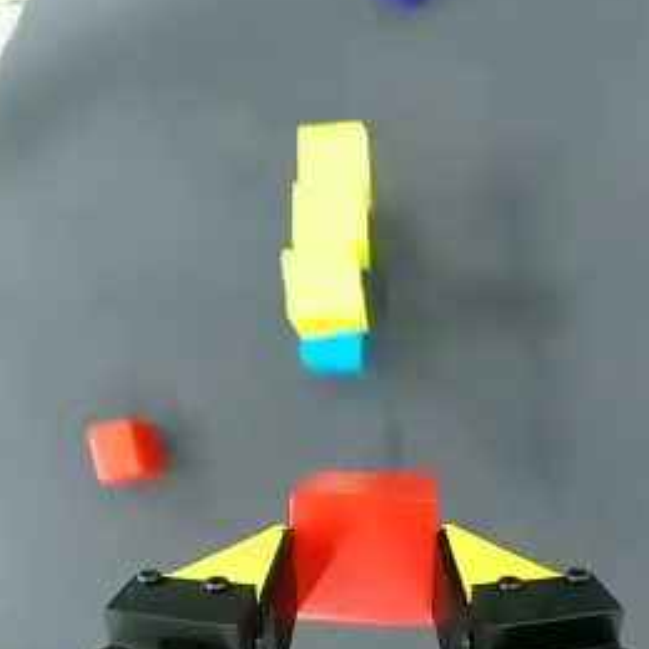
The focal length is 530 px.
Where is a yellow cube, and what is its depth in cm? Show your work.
Location: (325, 303)
Edges: (319, 250), (328, 332)
Apparent size = √((328 − 319)² + (332 − 250)²) = 82 px
Actual size ≈ 3.4 cm
Distance from the camera = focal length × actual size / apparent size = 530 × 3.4 / 82 = 22.0 cm
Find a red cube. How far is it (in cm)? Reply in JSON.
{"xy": [126, 445], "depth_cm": 26.0}
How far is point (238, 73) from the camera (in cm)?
34.8
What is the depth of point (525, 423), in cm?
28.4
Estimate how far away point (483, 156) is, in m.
0.322
